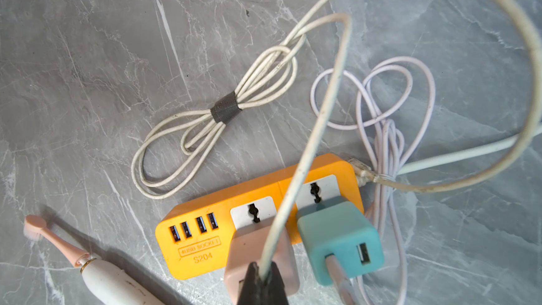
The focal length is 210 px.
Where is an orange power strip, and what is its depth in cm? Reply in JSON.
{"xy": [203, 246], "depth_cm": 16.4}
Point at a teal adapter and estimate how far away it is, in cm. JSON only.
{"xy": [338, 240], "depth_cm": 11.7}
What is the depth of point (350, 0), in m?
0.224
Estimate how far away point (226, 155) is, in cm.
21.1
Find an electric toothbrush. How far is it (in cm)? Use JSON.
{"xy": [125, 297], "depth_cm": 18.0}
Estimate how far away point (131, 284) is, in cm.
18.7
